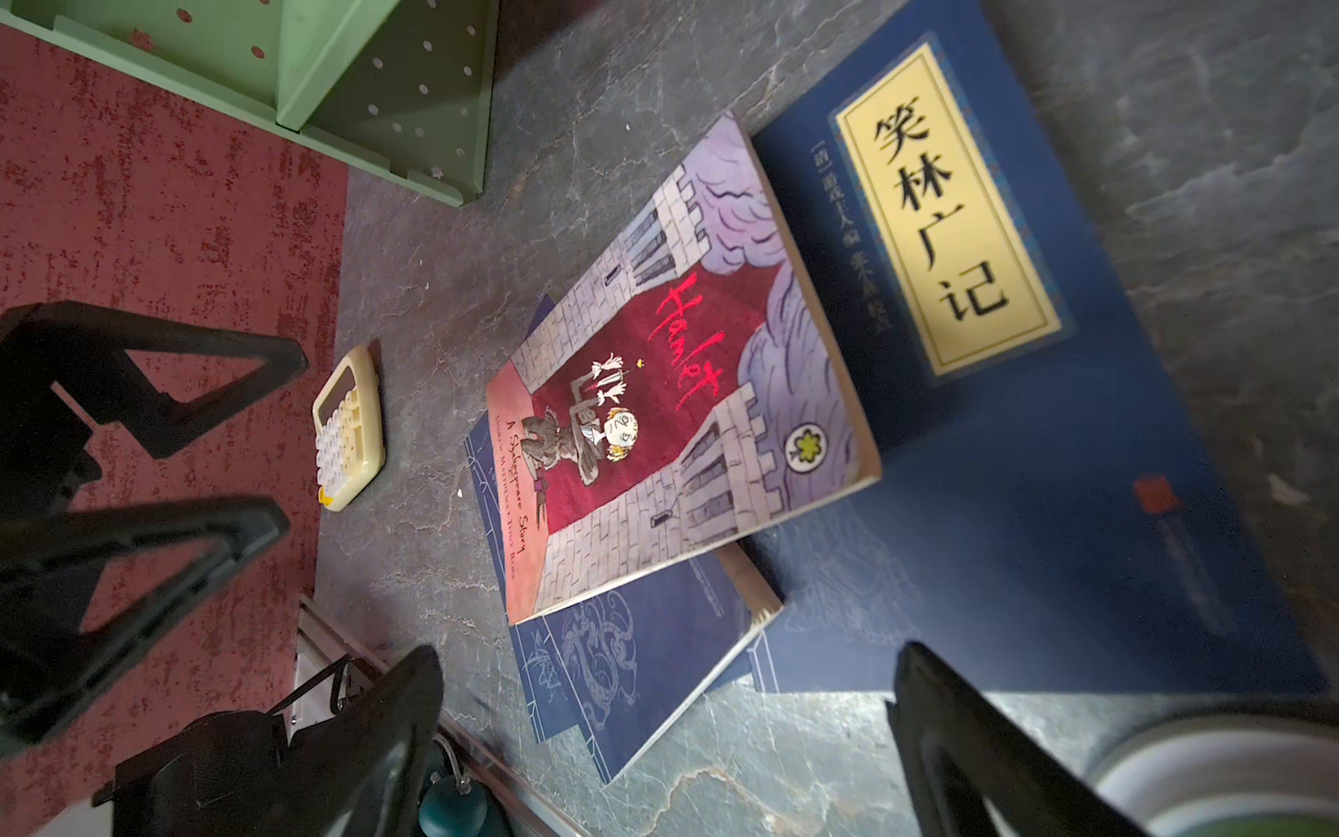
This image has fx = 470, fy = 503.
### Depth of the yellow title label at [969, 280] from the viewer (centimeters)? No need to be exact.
around 13 centimeters

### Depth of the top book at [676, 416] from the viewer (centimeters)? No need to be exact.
around 17 centimeters

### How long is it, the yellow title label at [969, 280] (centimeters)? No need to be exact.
around 9 centimeters

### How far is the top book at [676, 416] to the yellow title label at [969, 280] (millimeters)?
around 97 millimeters

